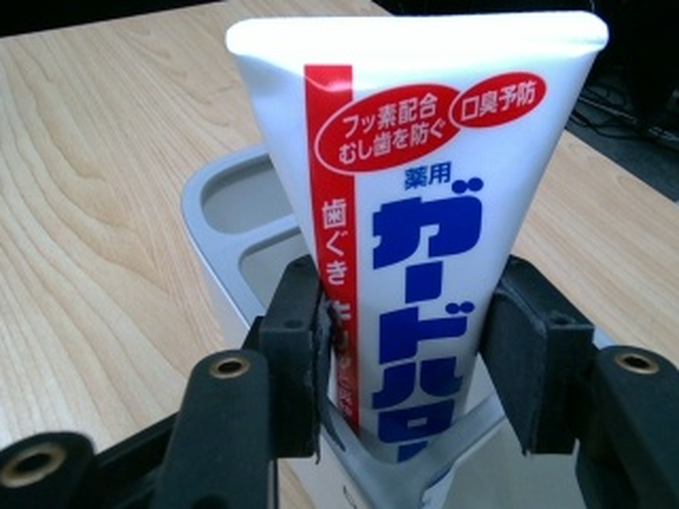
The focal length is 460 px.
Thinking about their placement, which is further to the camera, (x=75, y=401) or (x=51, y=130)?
(x=51, y=130)

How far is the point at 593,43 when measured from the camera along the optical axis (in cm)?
5.8

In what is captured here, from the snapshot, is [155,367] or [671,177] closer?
[155,367]

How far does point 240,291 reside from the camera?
12.5 cm

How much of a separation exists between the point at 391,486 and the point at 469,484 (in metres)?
0.129

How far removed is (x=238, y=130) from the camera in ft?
1.168

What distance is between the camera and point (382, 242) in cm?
7.3

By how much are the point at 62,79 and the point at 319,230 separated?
0.406 m

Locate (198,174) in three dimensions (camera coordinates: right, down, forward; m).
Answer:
(-0.046, -0.026, 0.155)

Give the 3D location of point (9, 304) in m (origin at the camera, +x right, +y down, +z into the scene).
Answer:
(-0.170, 0.026, 0.248)

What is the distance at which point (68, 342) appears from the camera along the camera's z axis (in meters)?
0.236

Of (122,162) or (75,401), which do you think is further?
(122,162)

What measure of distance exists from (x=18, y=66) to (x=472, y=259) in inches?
17.81

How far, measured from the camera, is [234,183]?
0.527 ft

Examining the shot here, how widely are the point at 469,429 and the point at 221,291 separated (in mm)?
75

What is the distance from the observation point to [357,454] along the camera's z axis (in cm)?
8.5

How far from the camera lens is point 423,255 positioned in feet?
0.246

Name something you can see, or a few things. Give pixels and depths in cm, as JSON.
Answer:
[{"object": "white toothpaste tube", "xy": [429, 213], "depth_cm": 7.1}, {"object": "grey compartmented holder", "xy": [225, 181], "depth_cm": 15.8}]
